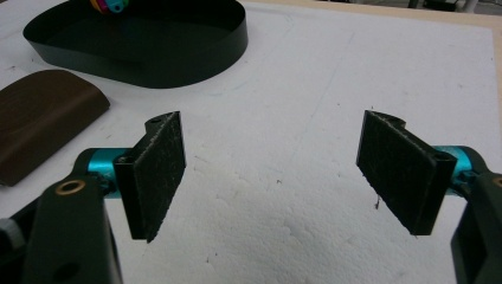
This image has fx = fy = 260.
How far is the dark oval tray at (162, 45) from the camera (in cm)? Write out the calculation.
Actual span ≈ 24.8 cm
Edges: (31, 44), (246, 44)
Span in pixels = 246 − 31 = 215 px
Distance = focal length × actual span ÷ span in pixels = 260 × 24.8 ÷ 215 = 30.0 cm
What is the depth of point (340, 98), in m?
0.21
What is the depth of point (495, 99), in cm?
19.2
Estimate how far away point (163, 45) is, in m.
0.31
